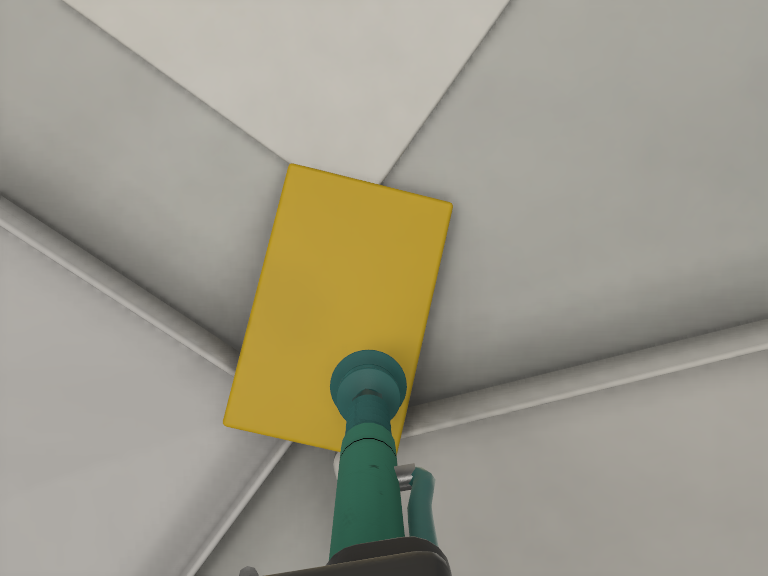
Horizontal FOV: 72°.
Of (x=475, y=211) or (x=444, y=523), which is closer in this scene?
(x=475, y=211)

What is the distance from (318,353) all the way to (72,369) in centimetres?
14.4

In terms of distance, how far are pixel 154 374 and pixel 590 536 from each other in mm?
277

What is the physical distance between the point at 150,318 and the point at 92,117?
4.32 inches

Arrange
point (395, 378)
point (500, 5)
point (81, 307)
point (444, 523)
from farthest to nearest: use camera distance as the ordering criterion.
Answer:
point (444, 523) > point (81, 307) > point (500, 5) > point (395, 378)

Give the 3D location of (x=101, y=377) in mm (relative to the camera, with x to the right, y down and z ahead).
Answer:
(-159, 50, 299)

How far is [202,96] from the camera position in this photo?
0.890ft

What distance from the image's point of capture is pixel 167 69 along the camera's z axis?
268 millimetres

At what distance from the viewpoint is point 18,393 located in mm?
299

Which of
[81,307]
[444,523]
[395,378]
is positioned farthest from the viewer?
[444,523]

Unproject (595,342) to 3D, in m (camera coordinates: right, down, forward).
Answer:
(0.122, 0.031, 0.305)

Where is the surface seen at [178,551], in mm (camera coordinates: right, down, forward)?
(-124, 159, 321)

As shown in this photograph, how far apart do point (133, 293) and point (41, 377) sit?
81 millimetres

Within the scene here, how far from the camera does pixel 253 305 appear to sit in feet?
0.89

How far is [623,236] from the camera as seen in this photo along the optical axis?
29.4cm

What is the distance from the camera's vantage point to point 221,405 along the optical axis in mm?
303

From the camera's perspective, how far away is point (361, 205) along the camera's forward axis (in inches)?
10.95

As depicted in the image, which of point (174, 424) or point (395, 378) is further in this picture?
point (174, 424)

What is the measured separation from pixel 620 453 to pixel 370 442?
0.717 feet

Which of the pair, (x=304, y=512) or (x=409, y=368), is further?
(x=304, y=512)

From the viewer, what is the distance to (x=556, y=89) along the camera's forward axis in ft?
0.91

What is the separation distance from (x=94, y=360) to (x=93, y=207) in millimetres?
85

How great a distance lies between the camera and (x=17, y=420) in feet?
0.99
